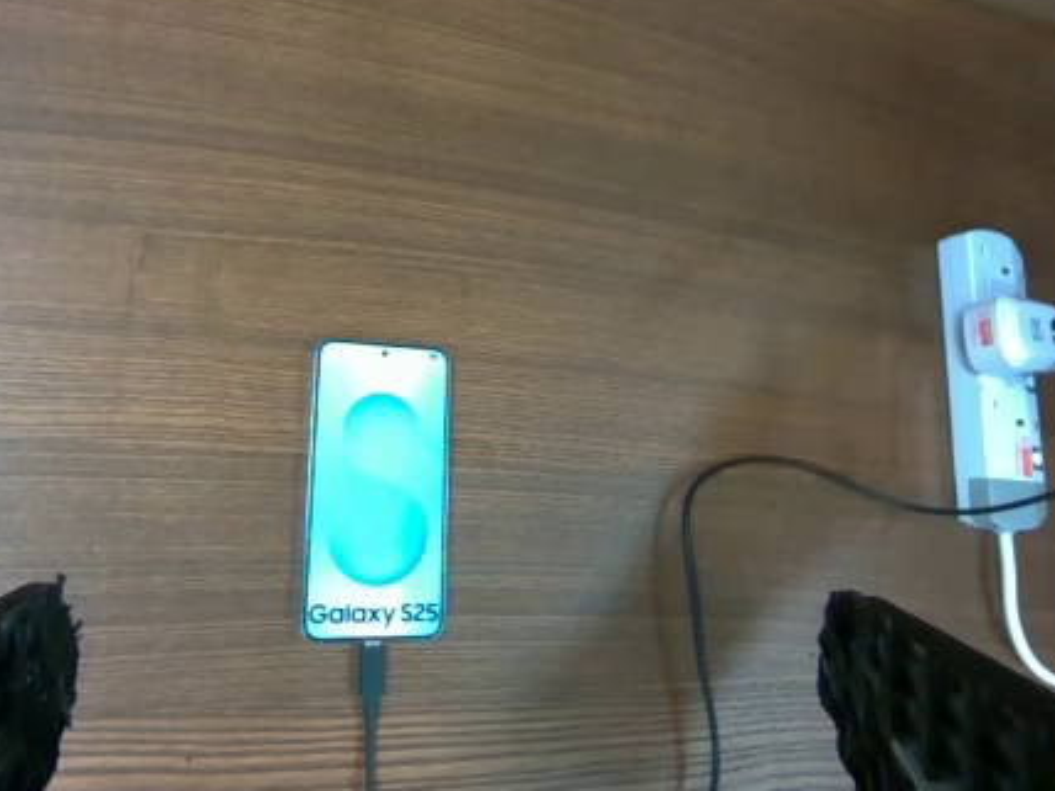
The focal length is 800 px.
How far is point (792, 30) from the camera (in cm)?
56.5
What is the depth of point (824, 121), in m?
0.559
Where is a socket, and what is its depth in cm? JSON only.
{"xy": [994, 420], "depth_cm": 52.9}
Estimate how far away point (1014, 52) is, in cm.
64.7
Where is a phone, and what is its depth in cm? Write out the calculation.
Position in the image: (375, 548)
Opposite edges: (373, 636), (382, 345)
Size in the image = √((382 - 373)² + (636 - 345)²) = 291 px
Real size ≈ 14.3 cm
Depth = focal length × real size / size in the image = 800 × 14.3 / 291 = 39.3 cm
